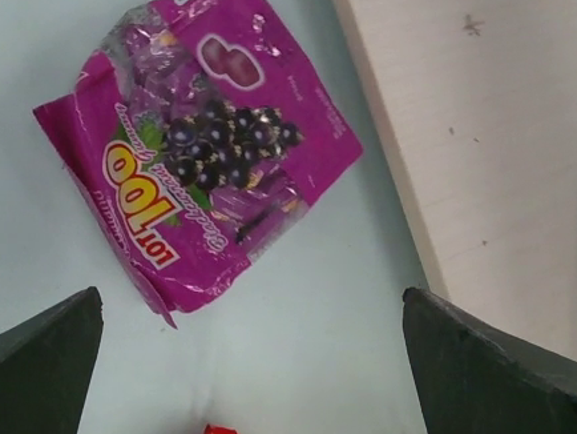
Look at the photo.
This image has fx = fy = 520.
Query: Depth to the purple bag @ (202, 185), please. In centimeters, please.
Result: Around 27.3 cm
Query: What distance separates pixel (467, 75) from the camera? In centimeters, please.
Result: Around 35.4 cm
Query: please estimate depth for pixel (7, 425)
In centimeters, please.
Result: Around 8.9 cm
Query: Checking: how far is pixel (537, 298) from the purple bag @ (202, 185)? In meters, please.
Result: Around 0.236 m
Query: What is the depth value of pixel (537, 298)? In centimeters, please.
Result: Around 35.3 cm
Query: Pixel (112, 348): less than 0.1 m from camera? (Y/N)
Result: N
